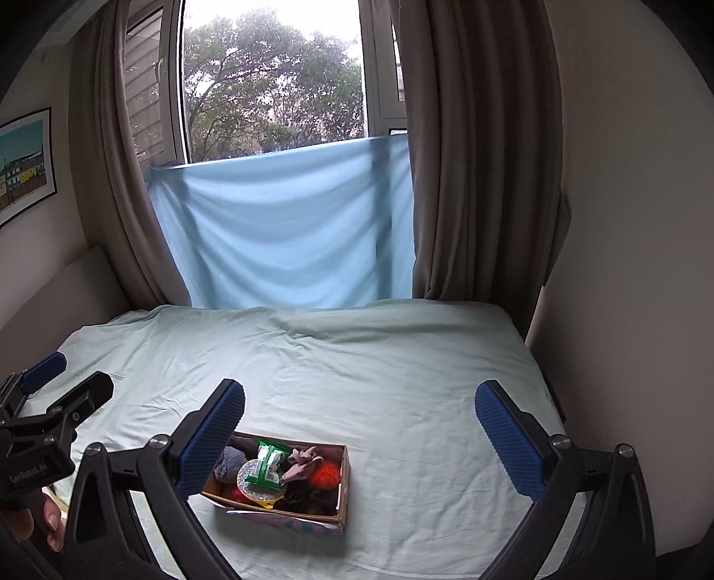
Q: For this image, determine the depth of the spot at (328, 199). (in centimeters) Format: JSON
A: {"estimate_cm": 102.5}
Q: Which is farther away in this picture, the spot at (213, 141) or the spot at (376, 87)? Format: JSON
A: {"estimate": "spot at (213, 141)"}
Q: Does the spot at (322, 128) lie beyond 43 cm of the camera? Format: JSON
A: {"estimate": true}
